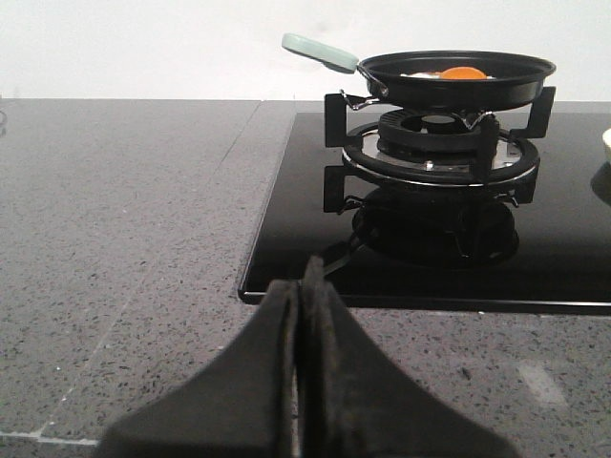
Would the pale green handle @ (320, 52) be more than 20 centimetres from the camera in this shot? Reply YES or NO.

YES.

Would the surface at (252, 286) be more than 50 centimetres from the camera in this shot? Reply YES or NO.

NO.

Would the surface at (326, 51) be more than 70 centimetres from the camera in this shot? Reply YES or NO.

NO.

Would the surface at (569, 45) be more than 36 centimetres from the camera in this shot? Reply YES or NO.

YES.

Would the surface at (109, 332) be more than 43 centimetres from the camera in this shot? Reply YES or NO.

NO.

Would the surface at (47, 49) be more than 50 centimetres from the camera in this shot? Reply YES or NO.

YES.

